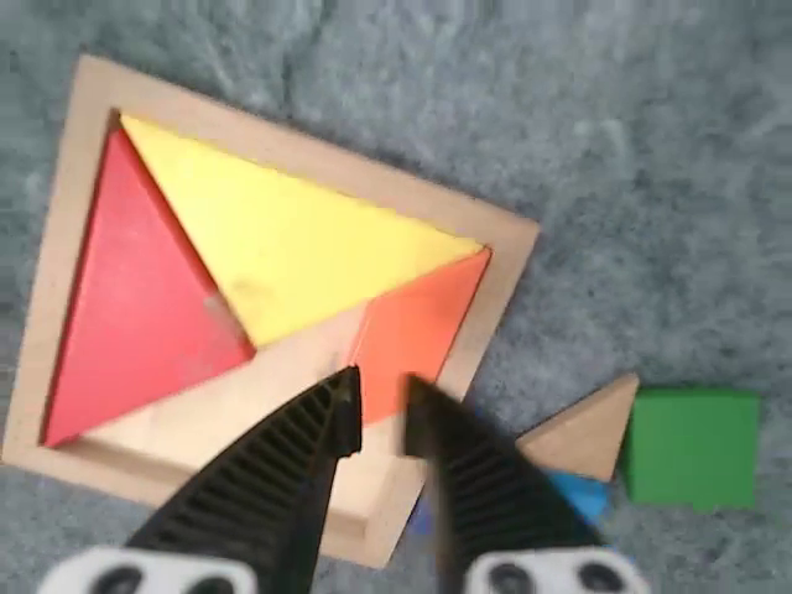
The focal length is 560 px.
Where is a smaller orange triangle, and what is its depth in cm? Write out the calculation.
Location: (413, 328)
Edge pixels: (367, 310), (451, 346)
Size in pixels = sqrt((451 - 367)^2 + (346 - 310)^2) = 91 px
Actual size: about 2.6 cm
Distance = focal length * actual size / size in pixels = 560 * 2.6 / 91 = 16.0 cm
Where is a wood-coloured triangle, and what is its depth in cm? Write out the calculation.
Location: (589, 432)
Edge pixels: (573, 405), (613, 473)
Size in pixels = sqrt((613 - 573)^2 + (473 - 405)^2) = 79 px
Actual size: about 2.6 cm
Distance = focal length * actual size / size in pixels = 560 * 2.6 / 79 = 18.4 cm
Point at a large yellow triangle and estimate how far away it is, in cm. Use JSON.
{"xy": [286, 255], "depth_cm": 15.1}
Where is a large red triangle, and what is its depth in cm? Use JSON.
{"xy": [124, 297], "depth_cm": 15.4}
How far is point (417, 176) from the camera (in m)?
0.153
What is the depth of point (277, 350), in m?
0.164
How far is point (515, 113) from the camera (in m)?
0.148
